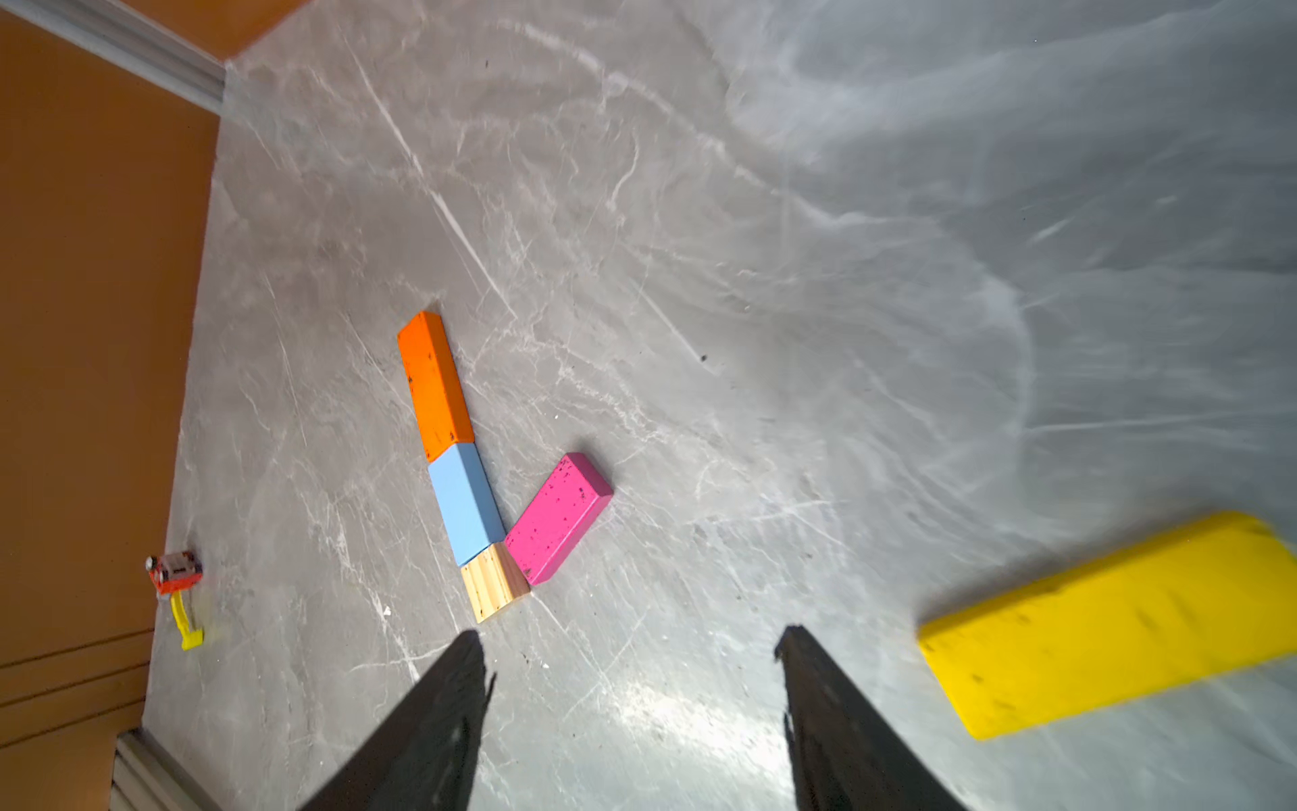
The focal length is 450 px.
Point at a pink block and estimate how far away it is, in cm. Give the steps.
Pixel: (557, 518)
Edge pixels: (519, 567), (596, 467)
Size in the image = sqrt((596 - 519)^2 + (567 - 467)^2) = 126 px
Actual size ≈ 6.4 cm
Distance = focal length * actual size / size in the image = 450 * 6.4 / 126 = 22.9 cm
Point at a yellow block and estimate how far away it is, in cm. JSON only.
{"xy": [1116, 624], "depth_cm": 12.9}
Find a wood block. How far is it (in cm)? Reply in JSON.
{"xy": [494, 582], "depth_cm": 24.4}
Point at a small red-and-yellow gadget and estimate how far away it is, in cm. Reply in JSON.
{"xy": [175, 570], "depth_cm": 43.8}
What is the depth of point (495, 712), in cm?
25.4
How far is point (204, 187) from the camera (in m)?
0.550
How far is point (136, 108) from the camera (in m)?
0.512
